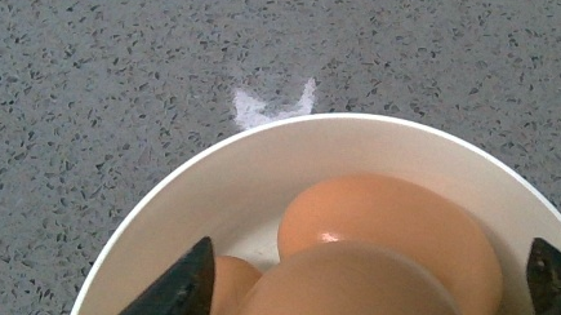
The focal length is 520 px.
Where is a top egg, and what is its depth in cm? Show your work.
Pixel: (392, 213)
Edges: (294, 200), (502, 281)
Span in the image = sqrt((502 - 294)**2 + (281 - 200)**2) = 223 px
Real span ~ 5.3 cm
Depth = focal length * real span / span in the image = 520 * 5.3 / 223 = 12.4 cm
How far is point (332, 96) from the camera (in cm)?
17.9
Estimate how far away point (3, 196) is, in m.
0.16
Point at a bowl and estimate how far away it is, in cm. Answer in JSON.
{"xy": [230, 195], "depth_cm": 12.5}
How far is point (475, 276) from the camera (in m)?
0.12
